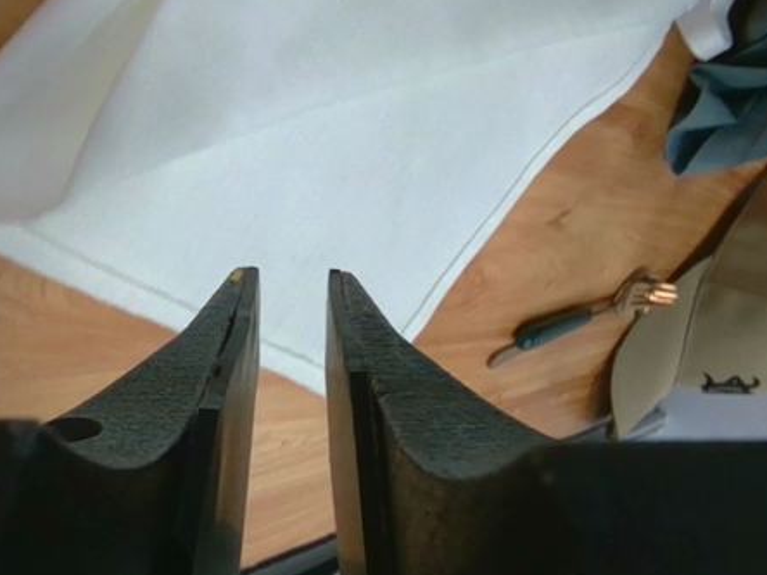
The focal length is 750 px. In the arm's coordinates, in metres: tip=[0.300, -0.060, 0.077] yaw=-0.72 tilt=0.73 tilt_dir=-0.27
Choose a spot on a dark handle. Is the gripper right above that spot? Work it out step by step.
Dark handle: at (553, 325)
Going straight down, the gripper lands at: (114, 138)
Gap right in the image: about 0.269 m
Gap up in the image: about -0.223 m
Image right, in the arm's axes = (cos(yaw), sin(yaw)) = (cos(-0.72), sin(-0.72)) = (0.752, -0.659)
Image up, in the arm's axes = (-sin(yaw), cos(yaw)) = (0.659, 0.752)
Move = gap right * image right + gap up * image up = 0.269 * (0.752, -0.659) + (-0.223) * (0.659, 0.752) = (0.055, -0.345) m
Target = tip + move = (0.300, -0.060) + (0.055, -0.345) = (0.355, -0.405) m
Length of the move = sqrt(0.055^2 + (-0.345)^2) = 0.349 m
Lined up (within 0.02 m)? 0.349 >= 0.02, so no
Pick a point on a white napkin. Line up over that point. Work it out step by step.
White napkin: at (358, 9)
Going straight down, the gripper lands at: (114, 138)
Gap right in the image: about 0.085 m
Gap up in the image: about 0.018 m
Image right, in the arm's axes = (cos(yaw), sin(yaw)) = (cos(-0.72), sin(-0.72)) = (0.752, -0.659)
Image up, in the arm's axes = (-sin(yaw), cos(yaw)) = (0.659, 0.752)
Move = gap right * image right + gap up * image up = 0.085 * (0.752, -0.659) + 0.018 * (0.659, 0.752) = (0.076, -0.042) m
Target = tip + move = (0.300, -0.060) + (0.076, -0.042) = (0.376, -0.102) m
Length of the move = sqrt(0.076^2 + (-0.042)^2) = 0.087 m
Lined up to begin with (within 0.02 m)? 0.087 >= 0.02, so no
